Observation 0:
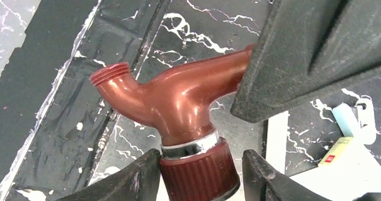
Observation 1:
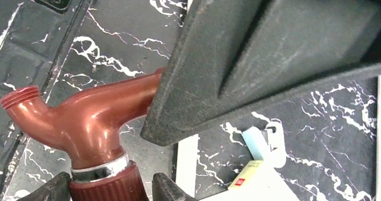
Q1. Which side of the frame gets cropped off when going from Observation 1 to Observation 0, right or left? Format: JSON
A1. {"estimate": "right"}

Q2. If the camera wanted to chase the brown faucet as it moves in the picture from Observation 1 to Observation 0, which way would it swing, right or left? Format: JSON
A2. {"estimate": "right"}

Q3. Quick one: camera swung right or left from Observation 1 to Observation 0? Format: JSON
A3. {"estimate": "left"}

